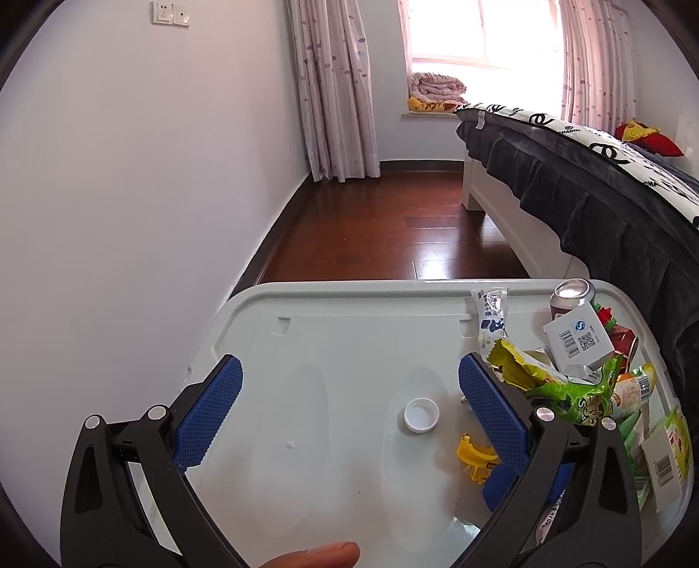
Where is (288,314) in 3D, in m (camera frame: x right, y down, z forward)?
(-0.083, 0.041, 0.346)

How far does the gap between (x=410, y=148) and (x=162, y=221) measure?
1746 millimetres

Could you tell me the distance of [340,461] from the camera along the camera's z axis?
0.654ft

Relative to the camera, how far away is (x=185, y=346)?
1.896ft

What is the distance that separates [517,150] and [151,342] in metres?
1.091

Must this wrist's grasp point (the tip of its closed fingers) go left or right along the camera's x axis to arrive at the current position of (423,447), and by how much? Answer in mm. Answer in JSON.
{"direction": "right", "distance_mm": 64}

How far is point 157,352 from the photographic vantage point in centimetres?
47.5

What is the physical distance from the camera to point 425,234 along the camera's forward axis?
1171mm

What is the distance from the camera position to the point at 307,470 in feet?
0.632

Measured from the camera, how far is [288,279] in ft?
3.349

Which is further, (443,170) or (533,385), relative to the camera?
(443,170)

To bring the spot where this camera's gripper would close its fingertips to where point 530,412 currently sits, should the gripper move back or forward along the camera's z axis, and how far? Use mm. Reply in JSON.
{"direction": "back", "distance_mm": 67}

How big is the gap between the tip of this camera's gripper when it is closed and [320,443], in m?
0.142

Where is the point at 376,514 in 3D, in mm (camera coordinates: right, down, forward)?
(20, 187, 157)

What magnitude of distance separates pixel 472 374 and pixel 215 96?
970 millimetres

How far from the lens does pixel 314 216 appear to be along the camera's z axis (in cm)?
141.7

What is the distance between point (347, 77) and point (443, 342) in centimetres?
172.8

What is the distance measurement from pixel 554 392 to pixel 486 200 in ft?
3.662

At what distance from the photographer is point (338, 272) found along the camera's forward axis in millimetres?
1020

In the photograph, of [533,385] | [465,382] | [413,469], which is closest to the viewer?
[465,382]

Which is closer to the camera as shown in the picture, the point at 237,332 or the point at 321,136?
the point at 237,332

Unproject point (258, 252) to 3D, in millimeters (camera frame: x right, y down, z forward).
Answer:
(-370, -123, 1023)

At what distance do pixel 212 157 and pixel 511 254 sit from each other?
1.184 meters

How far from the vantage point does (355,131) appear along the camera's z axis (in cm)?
157.2

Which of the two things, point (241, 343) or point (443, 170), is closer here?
point (241, 343)

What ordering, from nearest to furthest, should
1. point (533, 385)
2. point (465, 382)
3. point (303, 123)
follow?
point (465, 382)
point (533, 385)
point (303, 123)

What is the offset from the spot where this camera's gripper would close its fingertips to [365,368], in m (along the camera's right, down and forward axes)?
(0.015, 0.055, 0.144)
